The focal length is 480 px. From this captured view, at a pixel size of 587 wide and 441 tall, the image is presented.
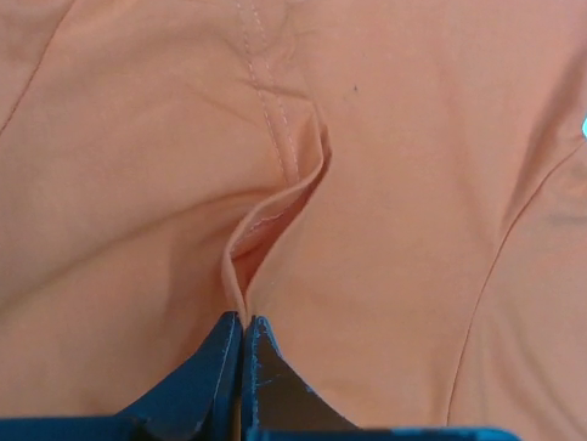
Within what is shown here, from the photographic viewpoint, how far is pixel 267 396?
0.08 m

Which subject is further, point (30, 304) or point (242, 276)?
point (242, 276)

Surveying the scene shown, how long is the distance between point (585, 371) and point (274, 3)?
0.779 feet

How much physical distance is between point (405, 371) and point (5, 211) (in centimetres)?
17.4

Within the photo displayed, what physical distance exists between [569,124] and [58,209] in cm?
22.7

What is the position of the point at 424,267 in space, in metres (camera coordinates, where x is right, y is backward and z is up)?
(0.058, -0.212, -0.021)

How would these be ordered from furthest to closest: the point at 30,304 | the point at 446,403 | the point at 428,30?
the point at 446,403 → the point at 428,30 → the point at 30,304

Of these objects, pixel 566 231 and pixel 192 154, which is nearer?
pixel 192 154

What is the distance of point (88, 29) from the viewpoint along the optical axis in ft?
0.52

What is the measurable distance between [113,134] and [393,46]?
11.5 centimetres

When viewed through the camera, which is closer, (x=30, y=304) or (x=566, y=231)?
(x=30, y=304)

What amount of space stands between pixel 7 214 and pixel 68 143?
1.21 inches

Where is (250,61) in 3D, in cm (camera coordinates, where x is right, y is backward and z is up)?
(-1.6, -17.8, 5.9)

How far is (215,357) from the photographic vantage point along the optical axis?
102mm

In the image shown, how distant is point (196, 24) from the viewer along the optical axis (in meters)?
0.17

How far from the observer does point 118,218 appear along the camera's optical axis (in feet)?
0.54

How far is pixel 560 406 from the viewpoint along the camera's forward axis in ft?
0.81

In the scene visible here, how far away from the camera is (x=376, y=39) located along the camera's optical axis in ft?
0.64

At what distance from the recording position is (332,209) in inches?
7.67

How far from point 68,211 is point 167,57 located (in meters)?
0.06

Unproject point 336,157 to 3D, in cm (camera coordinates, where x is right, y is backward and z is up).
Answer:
(1.7, -19.3, 2.5)

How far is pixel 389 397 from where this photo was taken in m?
0.21

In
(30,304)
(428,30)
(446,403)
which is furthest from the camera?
(446,403)
